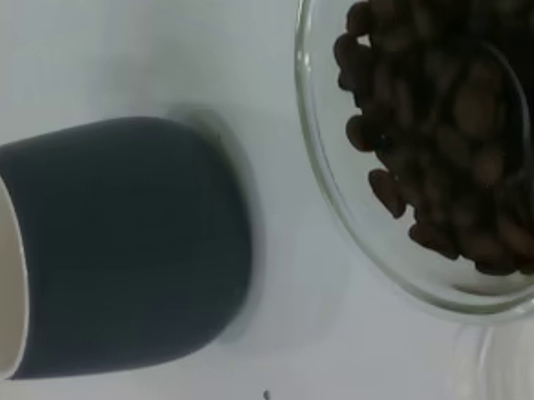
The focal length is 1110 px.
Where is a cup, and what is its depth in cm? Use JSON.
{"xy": [105, 252], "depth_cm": 36.9}
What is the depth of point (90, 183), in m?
0.376
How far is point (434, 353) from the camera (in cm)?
32.8
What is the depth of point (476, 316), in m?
0.202
